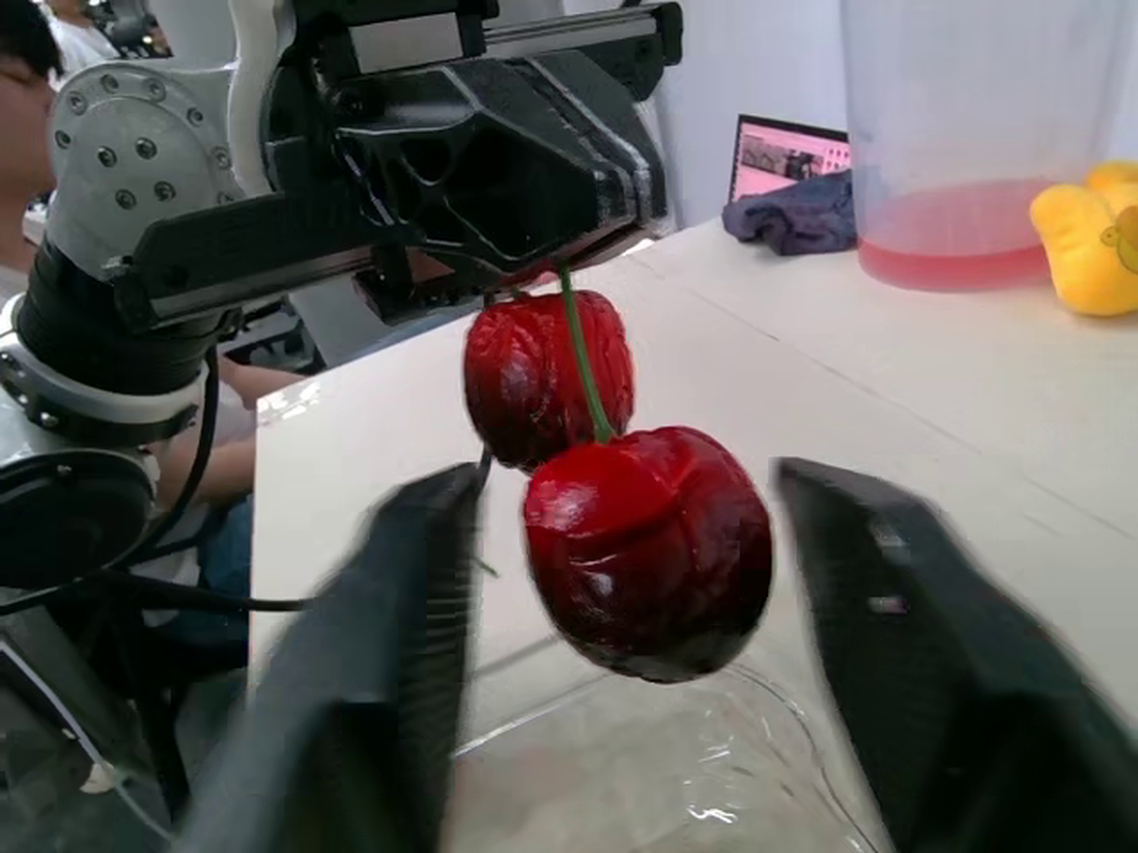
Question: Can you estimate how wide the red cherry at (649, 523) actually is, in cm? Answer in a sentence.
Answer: For the red cherry at (649, 523), the width is 2.9 centimetres.

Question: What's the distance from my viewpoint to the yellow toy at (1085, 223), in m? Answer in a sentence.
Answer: The depth of the yellow toy at (1085, 223) is 0.429 metres.

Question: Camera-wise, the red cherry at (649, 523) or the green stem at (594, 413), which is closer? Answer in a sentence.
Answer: Looking at the red cherry at (649, 523) and the green stem at (594, 413), the camera sits closer to the red cherry.

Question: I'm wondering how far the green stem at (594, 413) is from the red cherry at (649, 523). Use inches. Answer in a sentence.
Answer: The distance of the red cherry at (649, 523) from the green stem at (594, 413) is about 1.0 inches.

